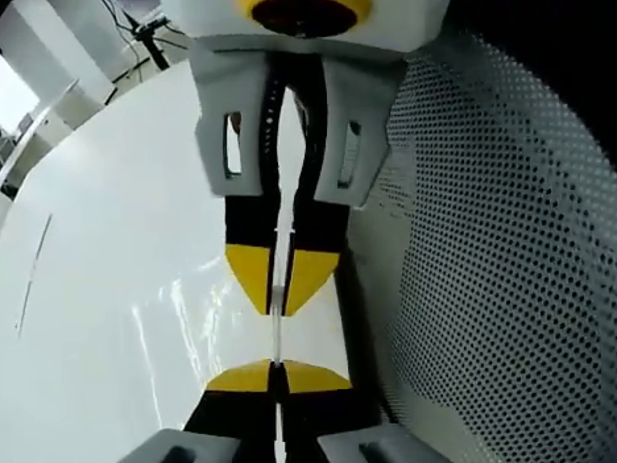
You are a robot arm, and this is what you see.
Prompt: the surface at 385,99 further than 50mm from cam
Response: Yes

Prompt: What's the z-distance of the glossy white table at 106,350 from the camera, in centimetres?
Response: The camera is 23.4cm from the glossy white table at 106,350.

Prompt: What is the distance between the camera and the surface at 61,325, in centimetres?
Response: It's about 26.7cm away.

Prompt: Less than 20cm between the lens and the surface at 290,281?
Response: Yes

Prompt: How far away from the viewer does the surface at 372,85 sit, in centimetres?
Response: That's 8.5cm.

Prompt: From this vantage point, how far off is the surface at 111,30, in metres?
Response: Depth: 2.827m.

